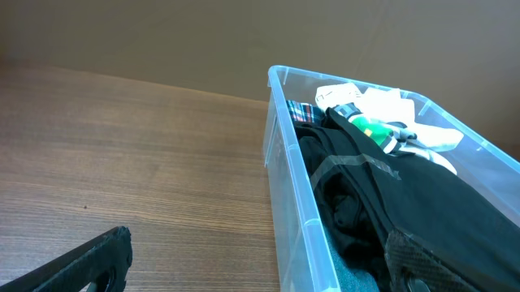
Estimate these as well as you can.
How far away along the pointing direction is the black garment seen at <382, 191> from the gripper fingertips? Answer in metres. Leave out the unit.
0.091
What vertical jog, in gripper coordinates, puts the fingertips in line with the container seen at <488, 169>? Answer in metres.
0.090 down
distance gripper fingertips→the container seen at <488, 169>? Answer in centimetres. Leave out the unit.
35.1
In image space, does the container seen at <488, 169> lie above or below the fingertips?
above
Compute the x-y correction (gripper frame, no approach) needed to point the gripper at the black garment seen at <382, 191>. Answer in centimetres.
9.2 to the right; 4.5 down
